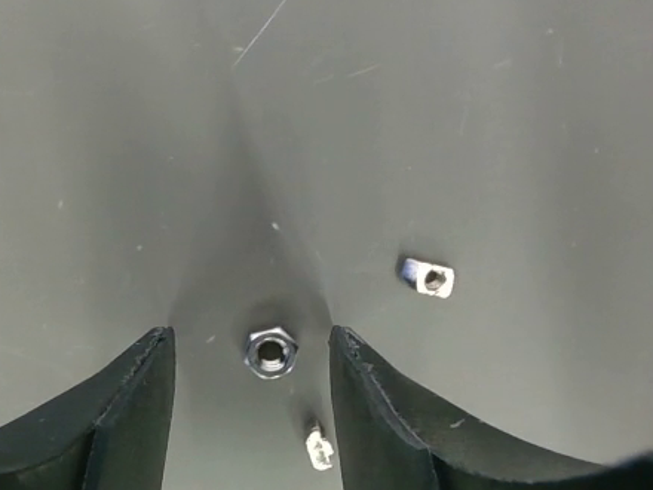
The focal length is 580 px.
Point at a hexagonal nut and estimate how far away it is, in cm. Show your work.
Location: (270, 348)
Endpoints: (245, 347), (296, 357)
Span in the image = √((296 - 245)² + (357 - 347)²) = 52 px
Physical span ≈ 1.4 cm
Distance from the camera = focal length × physical span / span in the image = 580 × 1.4 / 52 = 15.6 cm
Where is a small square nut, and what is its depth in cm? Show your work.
Location: (432, 279)
Endpoints: (399, 272), (453, 284)
Span in the image = √((453 - 399)² + (284 - 272)²) = 55 px
Physical span ≈ 1.4 cm
Distance from the camera = focal length × physical span / span in the image = 580 × 1.4 / 55 = 14.8 cm
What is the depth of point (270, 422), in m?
0.161
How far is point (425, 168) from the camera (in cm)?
14.5
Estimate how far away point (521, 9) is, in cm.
13.6
